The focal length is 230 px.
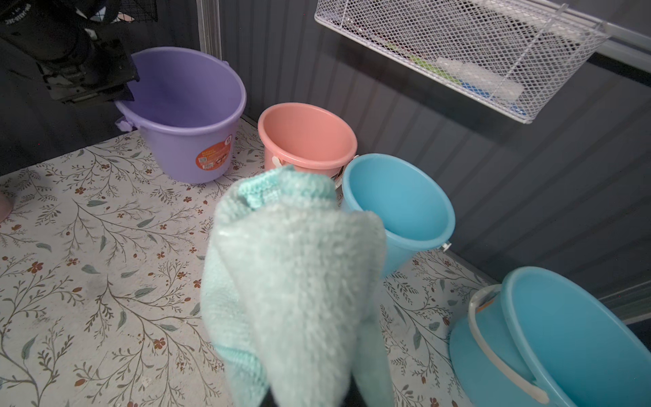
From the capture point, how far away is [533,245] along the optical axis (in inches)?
20.56

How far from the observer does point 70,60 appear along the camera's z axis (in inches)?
9.61

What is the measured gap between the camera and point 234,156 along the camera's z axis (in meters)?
0.657

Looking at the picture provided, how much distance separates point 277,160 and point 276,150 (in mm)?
19

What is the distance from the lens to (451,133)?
50.3 cm

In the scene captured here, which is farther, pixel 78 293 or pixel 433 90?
pixel 433 90

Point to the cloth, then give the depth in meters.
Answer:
(295, 282), 0.057 meters

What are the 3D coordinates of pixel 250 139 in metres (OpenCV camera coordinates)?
(-0.208, -0.179, 0.724)

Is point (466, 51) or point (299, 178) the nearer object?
point (299, 178)

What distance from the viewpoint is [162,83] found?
44.9cm

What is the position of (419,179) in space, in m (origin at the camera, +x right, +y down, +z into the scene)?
(0.225, -0.042, 0.494)

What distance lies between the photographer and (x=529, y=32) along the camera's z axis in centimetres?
30.2

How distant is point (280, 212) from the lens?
6.2 cm

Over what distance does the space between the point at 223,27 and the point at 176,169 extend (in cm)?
50.7

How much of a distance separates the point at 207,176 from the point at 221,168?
0.033 m

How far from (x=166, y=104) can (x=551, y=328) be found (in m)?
0.837

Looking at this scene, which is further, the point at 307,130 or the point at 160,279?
the point at 307,130

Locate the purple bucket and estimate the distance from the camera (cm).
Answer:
[190,140], 39.0 cm

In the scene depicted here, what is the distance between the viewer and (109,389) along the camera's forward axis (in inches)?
12.26
